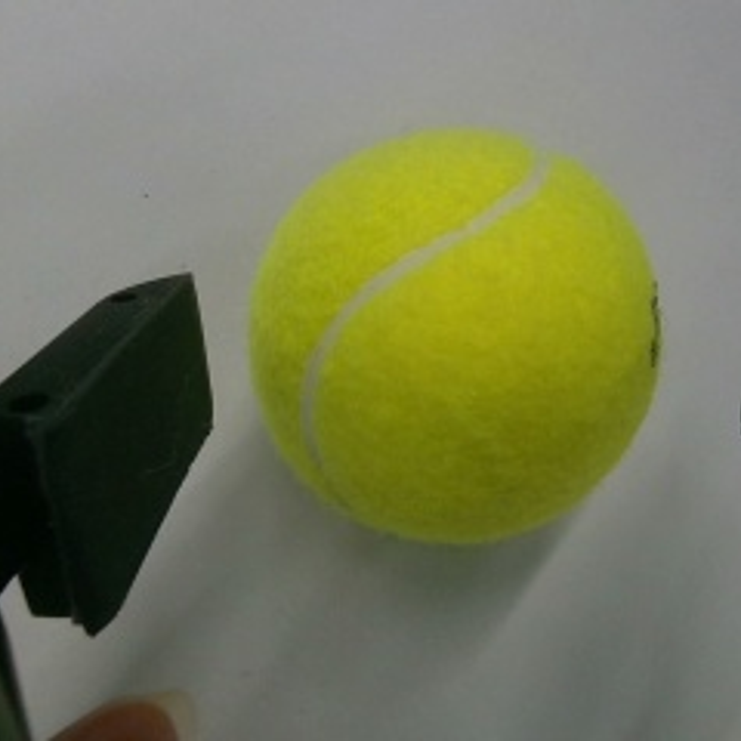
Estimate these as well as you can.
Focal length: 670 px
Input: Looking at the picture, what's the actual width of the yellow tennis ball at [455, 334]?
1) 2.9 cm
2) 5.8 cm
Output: 2
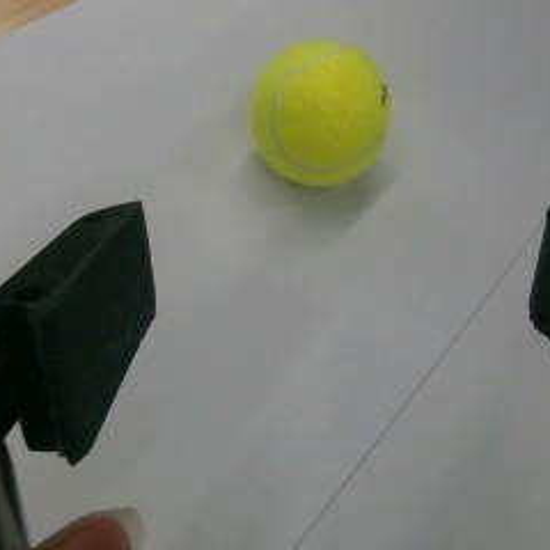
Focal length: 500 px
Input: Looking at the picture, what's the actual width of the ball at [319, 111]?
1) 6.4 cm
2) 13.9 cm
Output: 1
